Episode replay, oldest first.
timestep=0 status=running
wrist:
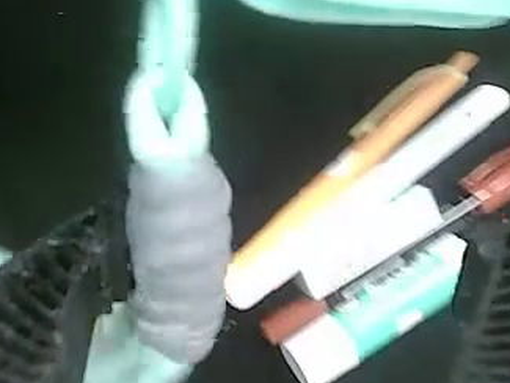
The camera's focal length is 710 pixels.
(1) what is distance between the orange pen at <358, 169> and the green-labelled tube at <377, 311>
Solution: Roughly 0.053 m.
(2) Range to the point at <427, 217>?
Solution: It's 0.284 m away.
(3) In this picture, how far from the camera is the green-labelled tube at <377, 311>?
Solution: 0.274 m, roughly.
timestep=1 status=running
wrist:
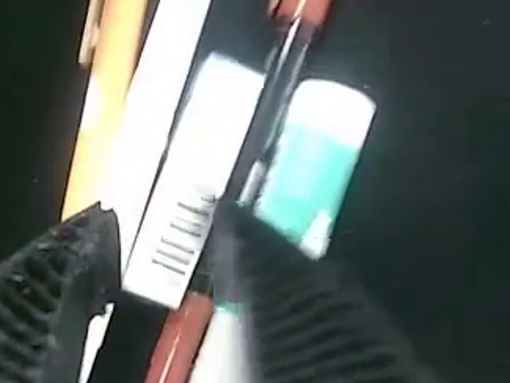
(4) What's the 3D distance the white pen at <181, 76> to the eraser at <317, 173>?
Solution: Close to 0.040 m.
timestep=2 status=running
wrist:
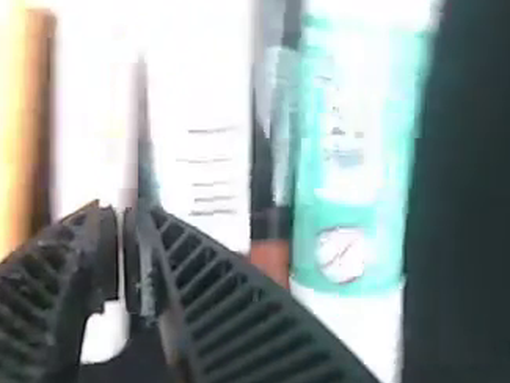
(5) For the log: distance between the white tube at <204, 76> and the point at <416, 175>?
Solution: 0.050 m or so.
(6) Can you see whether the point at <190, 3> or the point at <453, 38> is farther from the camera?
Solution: I'd go with the point at <453, 38>.
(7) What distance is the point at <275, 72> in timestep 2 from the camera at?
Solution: It's roughly 0.122 m from the lens.
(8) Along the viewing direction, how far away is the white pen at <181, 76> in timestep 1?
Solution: Its depth is about 0.169 m.
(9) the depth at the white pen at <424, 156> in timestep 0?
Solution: 0.283 m.
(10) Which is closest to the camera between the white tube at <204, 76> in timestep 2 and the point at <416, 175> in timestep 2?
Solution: That would be the white tube at <204, 76> in timestep 2.
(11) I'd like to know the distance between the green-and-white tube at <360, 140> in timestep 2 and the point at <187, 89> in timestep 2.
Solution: Around 0.029 m.
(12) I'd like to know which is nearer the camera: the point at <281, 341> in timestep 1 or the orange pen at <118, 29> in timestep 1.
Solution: Looks like the point at <281, 341> in timestep 1.
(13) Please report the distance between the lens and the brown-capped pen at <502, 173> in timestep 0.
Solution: 0.296 m or so.
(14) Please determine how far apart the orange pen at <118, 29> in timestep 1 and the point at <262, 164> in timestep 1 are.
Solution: That's roughly 0.048 m.
